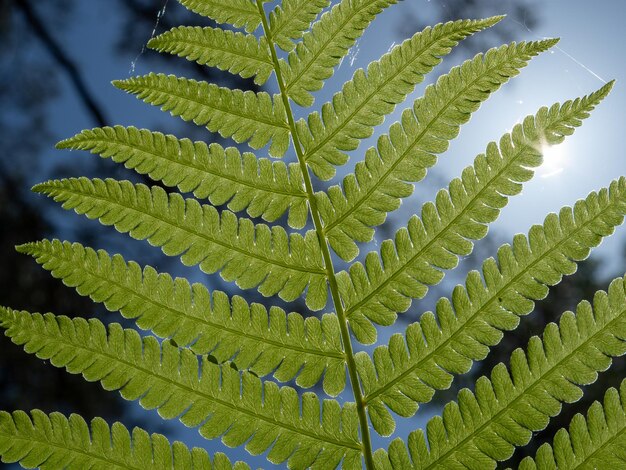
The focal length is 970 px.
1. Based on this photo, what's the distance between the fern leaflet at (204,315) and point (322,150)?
5.9 centimeters
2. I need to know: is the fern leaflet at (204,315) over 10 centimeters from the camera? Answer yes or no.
yes
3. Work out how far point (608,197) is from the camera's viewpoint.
24.6 centimeters
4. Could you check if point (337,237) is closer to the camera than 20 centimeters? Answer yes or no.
no
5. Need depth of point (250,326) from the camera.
26.1 centimeters
